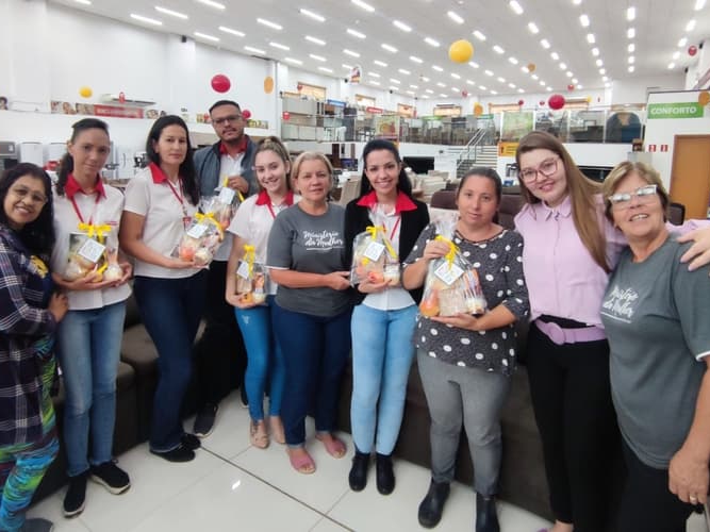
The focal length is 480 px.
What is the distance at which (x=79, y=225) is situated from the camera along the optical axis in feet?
5.99

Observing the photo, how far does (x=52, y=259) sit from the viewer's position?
1.81 m

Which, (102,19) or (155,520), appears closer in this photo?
(155,520)

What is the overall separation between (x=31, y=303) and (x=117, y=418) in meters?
0.94

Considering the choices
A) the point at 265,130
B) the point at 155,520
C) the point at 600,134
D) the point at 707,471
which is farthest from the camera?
the point at 265,130

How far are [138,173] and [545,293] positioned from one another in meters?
1.75

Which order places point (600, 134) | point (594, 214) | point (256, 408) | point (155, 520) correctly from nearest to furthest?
point (594, 214)
point (155, 520)
point (256, 408)
point (600, 134)

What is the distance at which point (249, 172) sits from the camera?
2625 mm

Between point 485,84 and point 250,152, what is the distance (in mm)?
21583

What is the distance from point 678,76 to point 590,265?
2399 centimetres

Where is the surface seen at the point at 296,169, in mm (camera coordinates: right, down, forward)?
(-248, -409, 2027)

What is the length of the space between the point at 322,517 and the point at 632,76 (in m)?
23.6

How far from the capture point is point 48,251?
1.76m

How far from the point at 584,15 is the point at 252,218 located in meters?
12.2

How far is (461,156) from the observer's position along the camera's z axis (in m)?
13.1

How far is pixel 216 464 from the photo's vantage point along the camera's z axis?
2.34m

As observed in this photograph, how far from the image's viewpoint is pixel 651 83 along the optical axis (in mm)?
20381

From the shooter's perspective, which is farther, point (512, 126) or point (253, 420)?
point (512, 126)

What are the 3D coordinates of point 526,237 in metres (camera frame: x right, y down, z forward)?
(0.58, -0.10, 1.62)

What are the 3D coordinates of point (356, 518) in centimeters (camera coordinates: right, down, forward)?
(1, 106, 200)

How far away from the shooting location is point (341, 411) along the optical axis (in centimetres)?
258

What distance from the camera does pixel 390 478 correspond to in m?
2.15

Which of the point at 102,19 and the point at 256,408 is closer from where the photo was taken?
the point at 256,408
